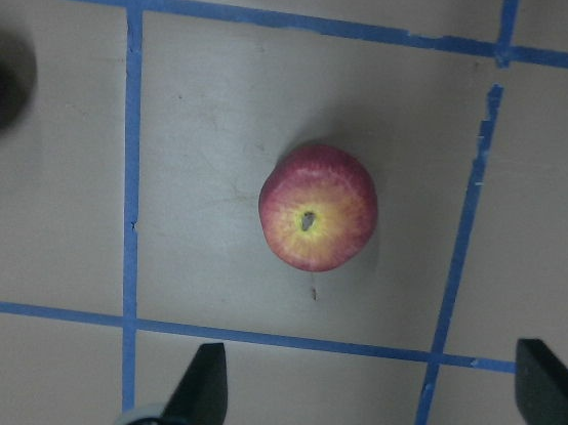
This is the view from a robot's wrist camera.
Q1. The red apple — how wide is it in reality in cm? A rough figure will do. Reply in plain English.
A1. I'd estimate 8 centimetres.

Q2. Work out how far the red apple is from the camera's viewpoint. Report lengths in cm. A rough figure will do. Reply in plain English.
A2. 28 centimetres.

